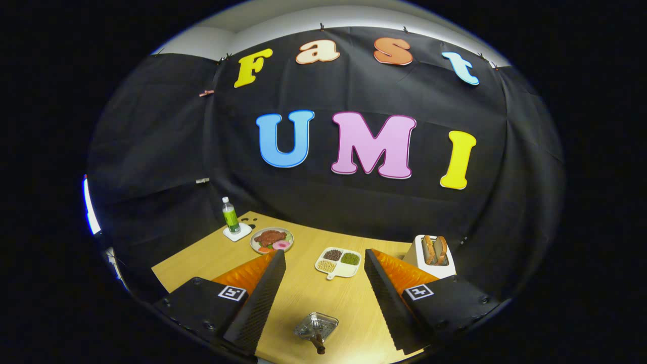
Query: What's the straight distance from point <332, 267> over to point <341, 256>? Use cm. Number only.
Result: 7.3
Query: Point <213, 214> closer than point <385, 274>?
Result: nope
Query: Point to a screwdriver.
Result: no screwdriver in view
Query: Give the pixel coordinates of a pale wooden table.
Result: <303, 293>
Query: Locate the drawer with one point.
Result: not in view
